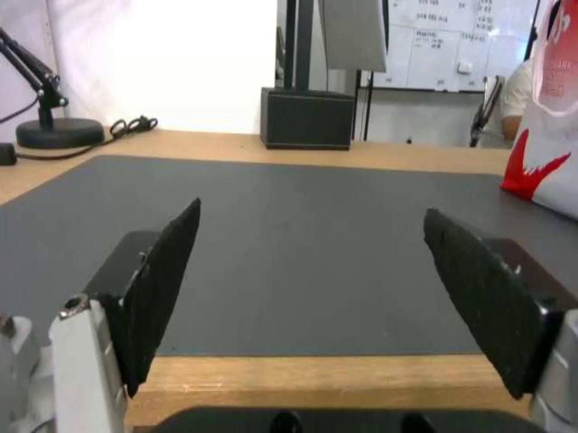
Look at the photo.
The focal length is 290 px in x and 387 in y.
- Tell me how far into the scene the surface at (395, 222) sits, measured from the camera.
- Approximately 37.7 cm
- the depth at the surface at (416, 74)?
- Approximately 280.9 cm
- Which would the camera see as farther away: the surface at (504, 22) or the surface at (323, 198)?
- The surface at (504, 22)
